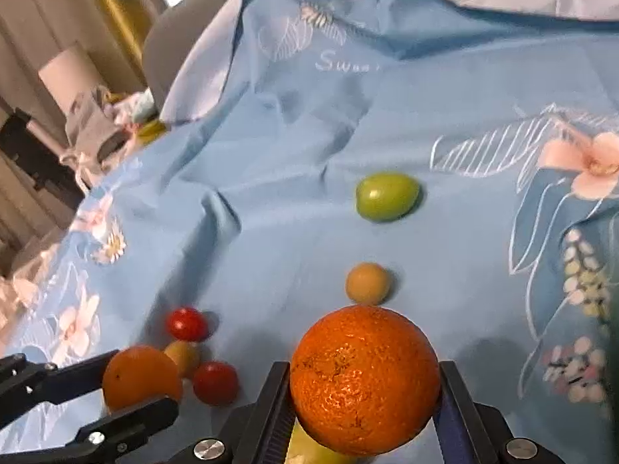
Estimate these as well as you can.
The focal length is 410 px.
Which way must the green fruit @ (383, 196) move to reach the cloth @ (493, 100), left or right?
right
Check this for me: is the green fruit @ (383, 196) narrower than 0.1 m? Answer yes or no.
yes
Tell me whether the yellow-green fruit @ (368, 282) needs to go down or up in the image to reach the green fruit @ (383, 196).
up
left or right: which way does the yellow-green fruit @ (368, 282) go to reach the cloth @ (493, 100)?
right
